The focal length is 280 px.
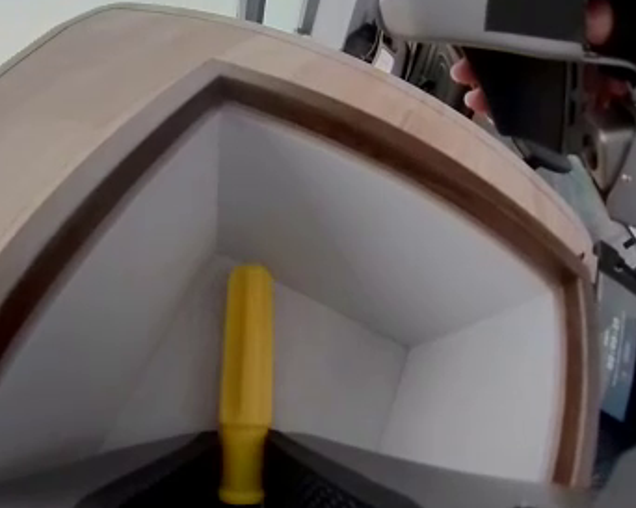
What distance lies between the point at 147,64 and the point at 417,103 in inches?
11.14

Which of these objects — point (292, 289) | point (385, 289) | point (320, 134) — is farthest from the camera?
point (292, 289)

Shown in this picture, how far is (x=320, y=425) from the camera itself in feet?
0.35

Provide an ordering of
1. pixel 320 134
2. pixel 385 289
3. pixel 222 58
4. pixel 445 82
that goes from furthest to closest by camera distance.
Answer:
1. pixel 445 82
2. pixel 222 58
3. pixel 385 289
4. pixel 320 134

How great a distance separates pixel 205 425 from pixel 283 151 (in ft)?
0.34

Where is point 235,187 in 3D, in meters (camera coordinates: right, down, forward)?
(-0.029, -0.025, 0.097)

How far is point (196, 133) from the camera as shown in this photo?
0.07 meters

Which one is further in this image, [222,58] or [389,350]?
[222,58]

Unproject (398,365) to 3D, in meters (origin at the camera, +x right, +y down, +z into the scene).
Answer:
(0.041, 0.053, 0.133)

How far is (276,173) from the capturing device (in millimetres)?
88

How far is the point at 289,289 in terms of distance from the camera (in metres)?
0.14

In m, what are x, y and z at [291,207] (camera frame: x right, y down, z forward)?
(-0.009, -0.016, 0.097)

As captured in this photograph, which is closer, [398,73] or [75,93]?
[75,93]

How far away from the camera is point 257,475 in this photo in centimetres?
8.4

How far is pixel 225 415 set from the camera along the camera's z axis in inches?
3.51

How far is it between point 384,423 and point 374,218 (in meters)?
0.09

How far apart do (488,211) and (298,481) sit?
95 mm

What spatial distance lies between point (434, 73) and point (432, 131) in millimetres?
502

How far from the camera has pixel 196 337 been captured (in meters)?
0.11

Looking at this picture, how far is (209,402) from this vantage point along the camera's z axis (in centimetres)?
9.7

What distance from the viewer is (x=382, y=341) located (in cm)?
13.7

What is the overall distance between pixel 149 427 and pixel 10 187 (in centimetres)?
19.0

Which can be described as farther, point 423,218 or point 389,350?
point 389,350
